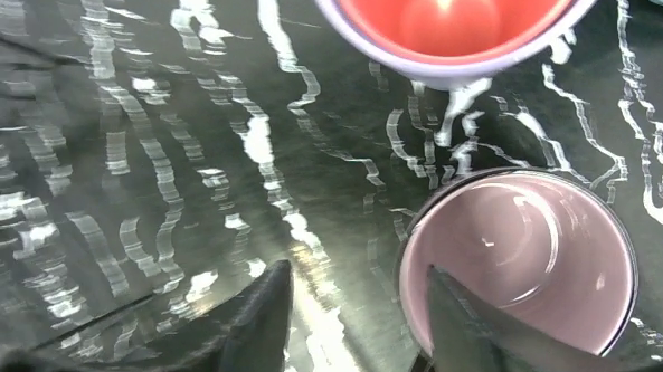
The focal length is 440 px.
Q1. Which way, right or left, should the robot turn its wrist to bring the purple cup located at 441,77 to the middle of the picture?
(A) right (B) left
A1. (A) right

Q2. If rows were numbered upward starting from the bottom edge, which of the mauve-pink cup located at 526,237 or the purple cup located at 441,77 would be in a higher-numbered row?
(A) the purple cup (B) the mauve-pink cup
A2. (A) the purple cup

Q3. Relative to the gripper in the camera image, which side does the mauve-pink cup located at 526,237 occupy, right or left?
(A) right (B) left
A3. (A) right

